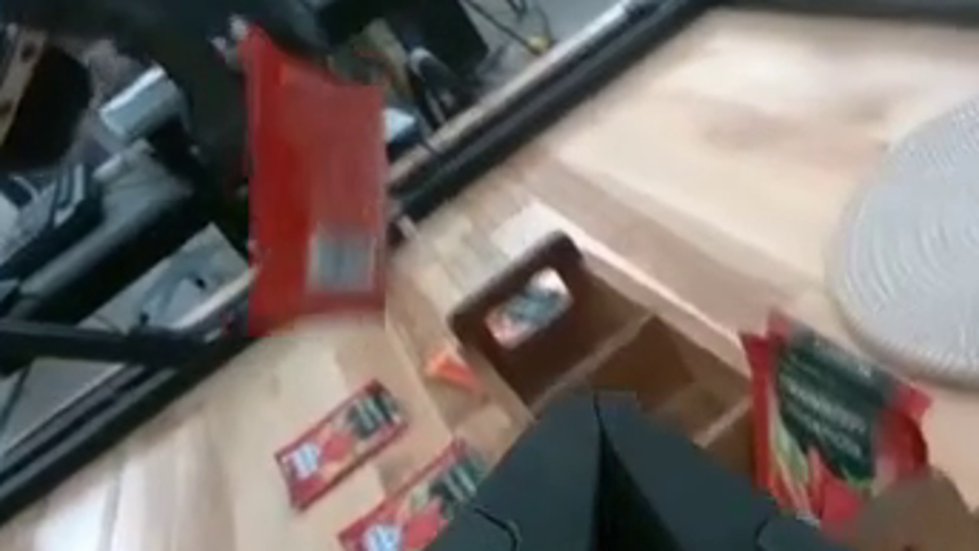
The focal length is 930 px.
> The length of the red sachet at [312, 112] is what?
roughly 6.3 centimetres
